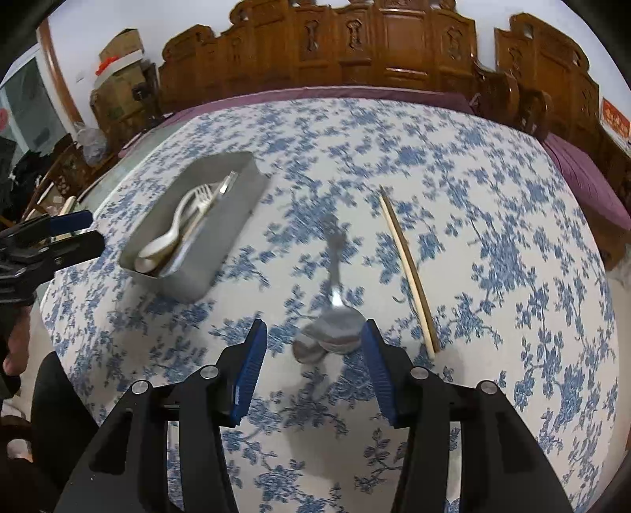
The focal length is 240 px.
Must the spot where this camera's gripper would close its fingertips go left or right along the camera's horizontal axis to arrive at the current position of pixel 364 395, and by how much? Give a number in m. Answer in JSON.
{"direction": "right", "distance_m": 0.038}

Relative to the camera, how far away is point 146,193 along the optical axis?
1.339 feet

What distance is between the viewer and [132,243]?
9.59 inches

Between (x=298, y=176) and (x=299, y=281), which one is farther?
(x=298, y=176)

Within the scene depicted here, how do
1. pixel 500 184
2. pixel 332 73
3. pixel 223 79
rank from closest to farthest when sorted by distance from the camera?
pixel 500 184 < pixel 332 73 < pixel 223 79

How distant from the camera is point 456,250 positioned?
0.737ft

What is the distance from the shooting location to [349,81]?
942 millimetres

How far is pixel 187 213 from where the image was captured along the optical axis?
310mm

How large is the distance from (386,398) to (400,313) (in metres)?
0.136

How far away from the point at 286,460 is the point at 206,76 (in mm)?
1856

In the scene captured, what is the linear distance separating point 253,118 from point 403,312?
0.574 meters

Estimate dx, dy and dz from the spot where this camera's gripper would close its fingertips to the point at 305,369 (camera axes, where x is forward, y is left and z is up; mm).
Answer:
(55, 8, -47)

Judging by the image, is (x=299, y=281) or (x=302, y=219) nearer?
(x=299, y=281)

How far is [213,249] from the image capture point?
0.797ft

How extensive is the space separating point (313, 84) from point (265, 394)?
4.402 feet

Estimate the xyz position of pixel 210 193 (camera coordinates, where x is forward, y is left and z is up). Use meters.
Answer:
(0.317, 0.149, 0.105)

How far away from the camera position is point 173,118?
1234 mm

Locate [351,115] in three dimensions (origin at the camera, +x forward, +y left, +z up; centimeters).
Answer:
(44.7, -8.1, 32.6)

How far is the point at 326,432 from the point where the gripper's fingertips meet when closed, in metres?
0.093

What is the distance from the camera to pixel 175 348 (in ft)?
0.686

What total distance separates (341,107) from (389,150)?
0.779 feet

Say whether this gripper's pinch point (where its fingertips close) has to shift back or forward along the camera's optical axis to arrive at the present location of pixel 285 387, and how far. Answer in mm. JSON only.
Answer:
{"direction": "forward", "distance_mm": 49}

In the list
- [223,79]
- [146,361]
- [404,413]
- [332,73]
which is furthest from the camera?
[223,79]

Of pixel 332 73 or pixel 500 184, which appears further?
pixel 332 73

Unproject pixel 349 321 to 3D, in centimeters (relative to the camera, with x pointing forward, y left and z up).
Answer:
(19.3, -2.9, -4.5)

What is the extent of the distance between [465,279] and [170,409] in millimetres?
245

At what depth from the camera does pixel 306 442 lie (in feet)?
0.491
